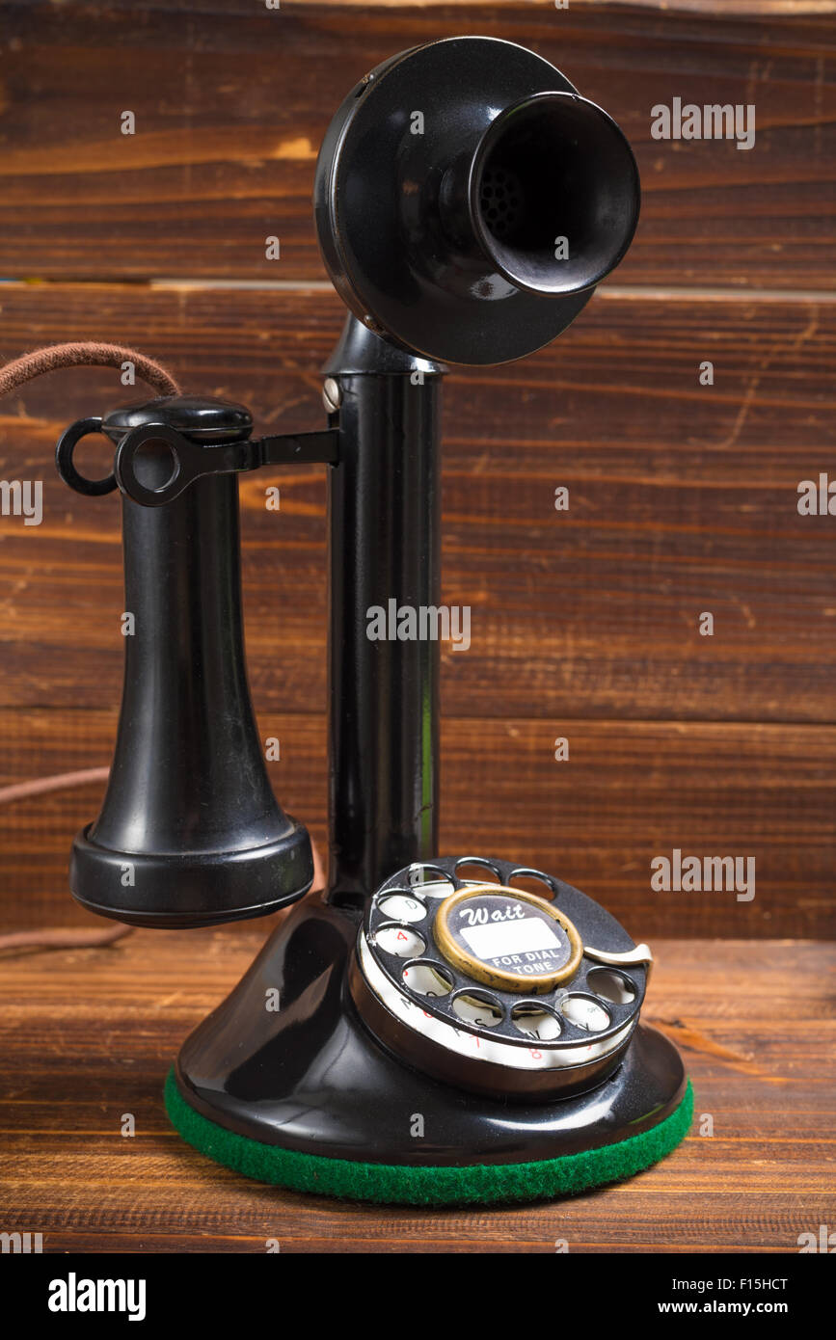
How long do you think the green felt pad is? about 117 millimetres
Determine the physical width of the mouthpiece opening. about 47 millimetres
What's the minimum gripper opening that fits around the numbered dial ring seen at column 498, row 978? about 74 millimetres
